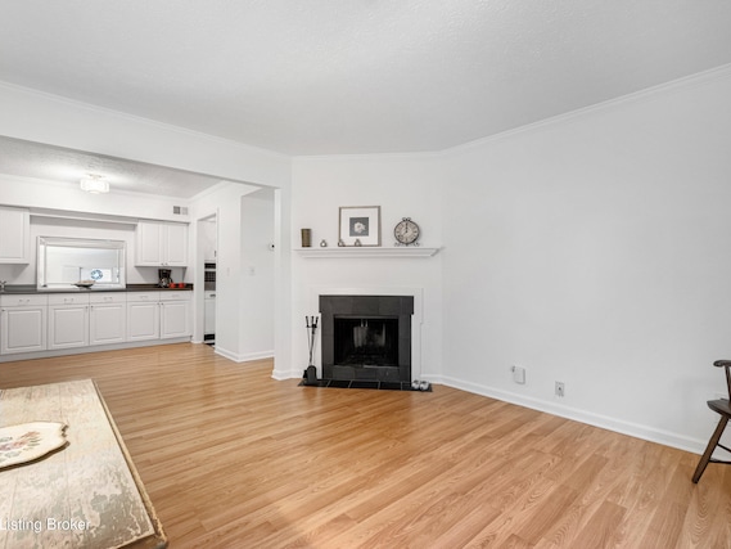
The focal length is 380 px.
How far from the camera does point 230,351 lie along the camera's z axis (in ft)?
17.4

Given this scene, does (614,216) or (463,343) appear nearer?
(614,216)

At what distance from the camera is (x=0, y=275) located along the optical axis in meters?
5.24

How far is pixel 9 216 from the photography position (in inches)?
199

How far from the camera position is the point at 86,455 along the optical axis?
105 centimetres

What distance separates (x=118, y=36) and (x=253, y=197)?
3.00 m

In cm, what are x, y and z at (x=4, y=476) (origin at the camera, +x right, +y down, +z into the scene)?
(-89, 50, 92)

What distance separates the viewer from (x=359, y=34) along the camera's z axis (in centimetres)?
214

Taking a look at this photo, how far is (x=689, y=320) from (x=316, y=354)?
3227 millimetres

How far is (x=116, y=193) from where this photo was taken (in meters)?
5.80

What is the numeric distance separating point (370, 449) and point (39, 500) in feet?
6.53

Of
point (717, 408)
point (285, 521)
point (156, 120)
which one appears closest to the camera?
point (285, 521)

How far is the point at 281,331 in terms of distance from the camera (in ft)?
14.0

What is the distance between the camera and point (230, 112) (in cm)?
311

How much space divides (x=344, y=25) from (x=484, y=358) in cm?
301

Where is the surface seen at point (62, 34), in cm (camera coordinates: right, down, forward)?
(-172, -136, 211)

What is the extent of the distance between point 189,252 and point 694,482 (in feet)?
22.4

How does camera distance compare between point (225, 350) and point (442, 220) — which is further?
point (225, 350)

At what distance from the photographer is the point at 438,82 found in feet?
8.79

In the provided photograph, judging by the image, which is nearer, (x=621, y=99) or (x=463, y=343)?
(x=621, y=99)

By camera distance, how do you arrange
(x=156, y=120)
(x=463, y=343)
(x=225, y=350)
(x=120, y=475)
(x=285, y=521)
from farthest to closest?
1. (x=225, y=350)
2. (x=463, y=343)
3. (x=156, y=120)
4. (x=285, y=521)
5. (x=120, y=475)

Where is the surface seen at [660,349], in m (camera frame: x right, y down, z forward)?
(2.07, 0.52, 2.71)

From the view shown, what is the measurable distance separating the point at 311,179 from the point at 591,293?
2970 mm
